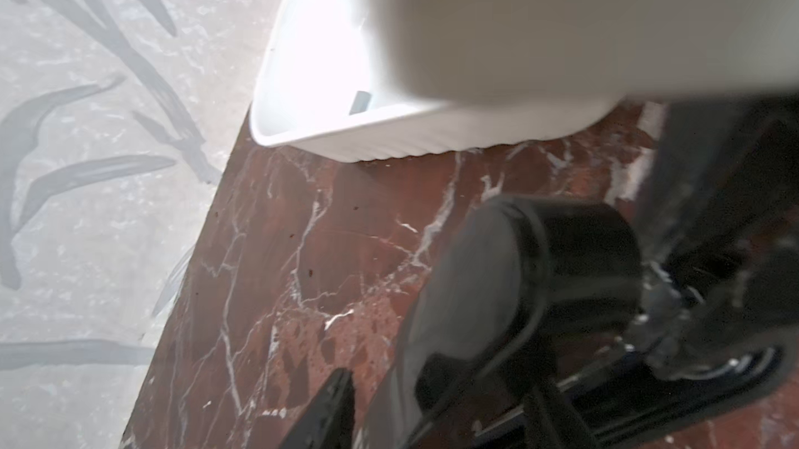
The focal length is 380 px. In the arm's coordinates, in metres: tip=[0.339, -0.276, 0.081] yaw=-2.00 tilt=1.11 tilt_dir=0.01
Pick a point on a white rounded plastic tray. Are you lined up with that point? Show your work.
White rounded plastic tray: at (330, 105)
Spot straight below the gripper: (556, 387)
Error right in the picture ≈ -0.149 m
Error up in the picture ≈ 0.185 m
Picture right, in the arm's axes = (cos(yaw), sin(yaw)) = (cos(-2.00), sin(-2.00)) = (-0.416, -0.909)
Picture up, in the arm's axes = (-sin(yaw), cos(yaw)) = (0.909, -0.416)
Move = error right * picture right + error up * picture up = -0.149 * (-0.416, -0.909) + 0.185 * (0.909, -0.416) = (0.230, 0.058) m
Target = tip + move = (0.339, -0.276) + (0.230, 0.058) = (0.569, -0.218) m
Distance to move = sqrt(0.230^2 + 0.058^2) = 0.237 m
Lined up (within 0.02 m)? 0.237 >= 0.02, so no
